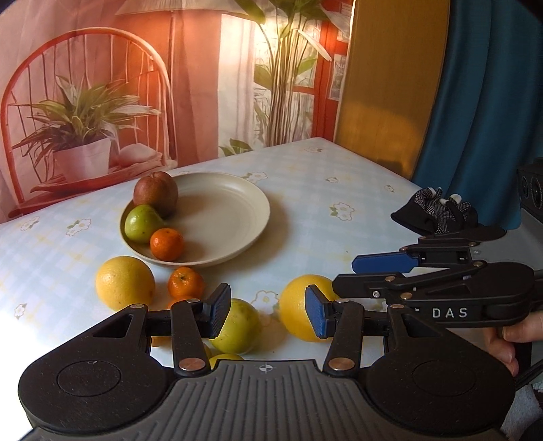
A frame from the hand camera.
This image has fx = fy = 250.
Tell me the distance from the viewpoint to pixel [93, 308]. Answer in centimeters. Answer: 21.4 centimeters
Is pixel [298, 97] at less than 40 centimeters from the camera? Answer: Nope
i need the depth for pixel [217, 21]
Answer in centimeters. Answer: 39.9 centimeters
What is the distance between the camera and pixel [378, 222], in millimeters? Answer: 357 millimeters
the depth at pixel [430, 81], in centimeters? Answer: 57.2 centimeters
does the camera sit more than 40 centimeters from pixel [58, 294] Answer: Nope
